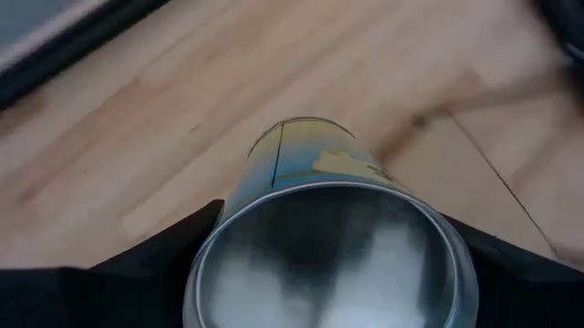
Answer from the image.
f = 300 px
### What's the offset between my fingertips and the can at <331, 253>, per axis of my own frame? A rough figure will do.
Roughly 3 millimetres right, 7 millimetres down and 12 millimetres back.

